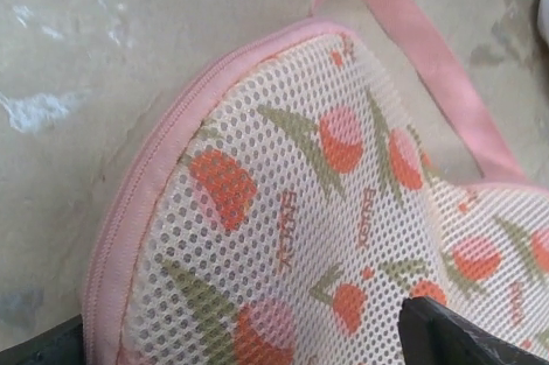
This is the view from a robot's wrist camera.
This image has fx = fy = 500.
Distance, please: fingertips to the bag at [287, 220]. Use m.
0.027 meters
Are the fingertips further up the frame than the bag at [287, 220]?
no
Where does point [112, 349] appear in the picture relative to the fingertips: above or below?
below
